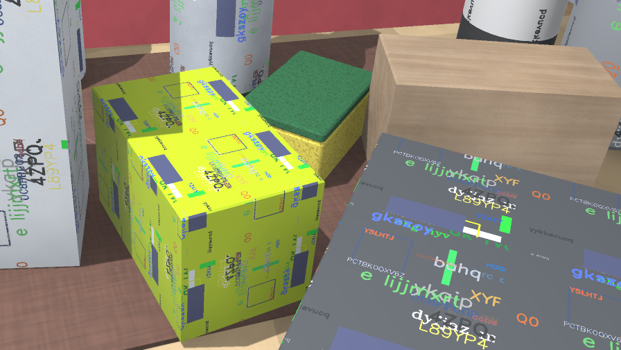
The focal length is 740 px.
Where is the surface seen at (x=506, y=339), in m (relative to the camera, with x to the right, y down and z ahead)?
(0.075, 0.063, 0.282)

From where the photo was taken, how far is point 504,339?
0.926 ft

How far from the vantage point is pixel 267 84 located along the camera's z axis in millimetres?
456

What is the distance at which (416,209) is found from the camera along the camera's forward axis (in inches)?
13.51

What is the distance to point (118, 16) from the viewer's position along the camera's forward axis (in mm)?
901

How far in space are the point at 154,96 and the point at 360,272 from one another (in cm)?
14.0

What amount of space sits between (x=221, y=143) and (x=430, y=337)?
12.9 cm

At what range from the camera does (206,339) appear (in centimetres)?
34.1

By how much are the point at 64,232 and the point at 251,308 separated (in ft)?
0.316

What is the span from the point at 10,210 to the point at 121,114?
67mm

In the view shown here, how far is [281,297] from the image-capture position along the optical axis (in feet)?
1.160

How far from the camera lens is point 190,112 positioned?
357 mm

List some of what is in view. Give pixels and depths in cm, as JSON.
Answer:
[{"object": "sponge", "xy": [315, 107], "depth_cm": 43.9}, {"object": "box", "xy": [205, 198], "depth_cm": 30.5}, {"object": "block", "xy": [495, 102], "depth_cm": 41.0}]

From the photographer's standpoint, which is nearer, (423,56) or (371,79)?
(423,56)

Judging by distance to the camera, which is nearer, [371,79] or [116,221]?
[116,221]

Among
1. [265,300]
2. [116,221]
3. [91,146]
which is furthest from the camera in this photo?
[91,146]

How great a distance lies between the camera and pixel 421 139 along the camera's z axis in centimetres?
42.1

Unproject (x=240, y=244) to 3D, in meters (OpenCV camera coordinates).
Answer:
(-0.030, 0.030, 0.318)
